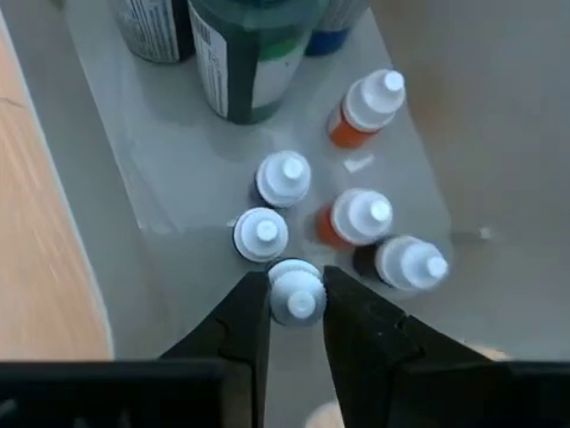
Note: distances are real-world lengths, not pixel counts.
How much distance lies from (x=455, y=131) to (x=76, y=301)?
0.16 meters

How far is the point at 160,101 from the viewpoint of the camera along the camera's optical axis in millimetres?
154

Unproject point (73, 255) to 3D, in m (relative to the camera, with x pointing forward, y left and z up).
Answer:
(0.147, 0.085, -0.016)

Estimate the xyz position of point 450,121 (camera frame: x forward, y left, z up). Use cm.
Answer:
(14.6, -6.1, 3.4)

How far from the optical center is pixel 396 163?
16.7 cm

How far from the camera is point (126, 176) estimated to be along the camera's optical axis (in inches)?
5.89

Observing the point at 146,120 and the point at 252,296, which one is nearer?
the point at 252,296

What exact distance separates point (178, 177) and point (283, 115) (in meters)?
0.05

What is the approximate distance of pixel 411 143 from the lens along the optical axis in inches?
6.62

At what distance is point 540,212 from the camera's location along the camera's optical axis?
0.12 metres

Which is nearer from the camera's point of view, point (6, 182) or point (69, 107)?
point (69, 107)

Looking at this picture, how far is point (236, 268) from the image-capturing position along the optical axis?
155mm

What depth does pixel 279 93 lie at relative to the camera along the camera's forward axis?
0.457 feet

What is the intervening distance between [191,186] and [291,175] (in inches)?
1.84

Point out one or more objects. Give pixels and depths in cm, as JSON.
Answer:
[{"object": "white cap", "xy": [293, 283], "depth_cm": 9.3}]

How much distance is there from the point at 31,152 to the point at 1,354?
0.08 meters

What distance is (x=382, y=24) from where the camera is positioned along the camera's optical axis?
166 millimetres

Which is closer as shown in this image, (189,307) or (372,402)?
(372,402)
